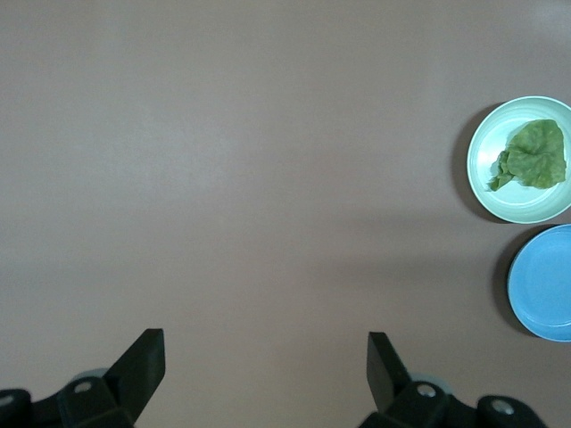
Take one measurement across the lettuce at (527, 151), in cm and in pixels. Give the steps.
Physical size ≈ 10.1 cm
Endpoints: (527, 123), (528, 186)
Size in pixels = √((528 - 527)² + (186 - 123)²) = 63 px
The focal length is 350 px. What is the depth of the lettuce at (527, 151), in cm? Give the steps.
Distance from the camera = focal length × physical size / size in pixels = 350 × 10.1 / 63 = 56.1 cm
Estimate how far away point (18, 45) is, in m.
0.537
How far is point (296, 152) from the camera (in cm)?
55.8
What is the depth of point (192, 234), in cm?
56.9
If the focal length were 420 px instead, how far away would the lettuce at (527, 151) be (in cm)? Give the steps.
Distance from the camera = focal length × physical size / size in pixels = 420 × 10.1 / 63 = 67.3 cm
